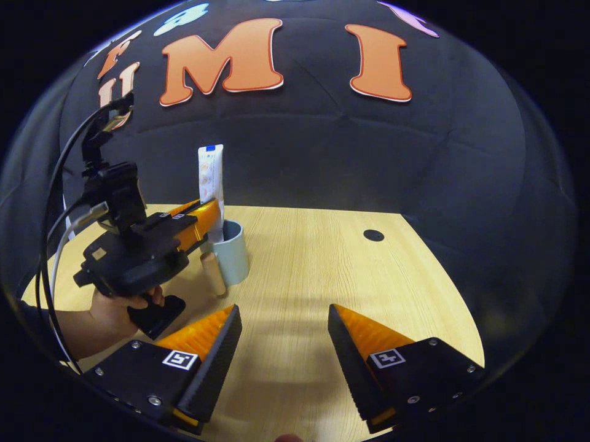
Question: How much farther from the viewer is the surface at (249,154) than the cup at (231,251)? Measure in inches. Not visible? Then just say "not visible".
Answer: 8.4

